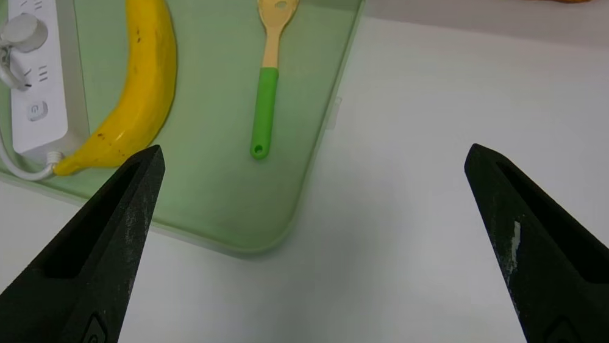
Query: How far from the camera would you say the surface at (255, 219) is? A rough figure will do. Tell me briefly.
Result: Roughly 29 cm from the viewpoint.
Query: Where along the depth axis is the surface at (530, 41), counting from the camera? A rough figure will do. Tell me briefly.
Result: Maybe 32 cm.
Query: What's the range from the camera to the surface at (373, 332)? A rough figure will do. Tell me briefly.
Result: I'd say 25 cm.
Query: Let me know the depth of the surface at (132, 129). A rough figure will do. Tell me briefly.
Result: Estimated at 29 cm.
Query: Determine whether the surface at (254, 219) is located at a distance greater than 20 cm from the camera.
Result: Yes.
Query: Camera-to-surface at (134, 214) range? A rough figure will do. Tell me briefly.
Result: About 9 cm.
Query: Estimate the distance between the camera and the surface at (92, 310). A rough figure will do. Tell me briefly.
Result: It's roughly 7 cm from the lens.
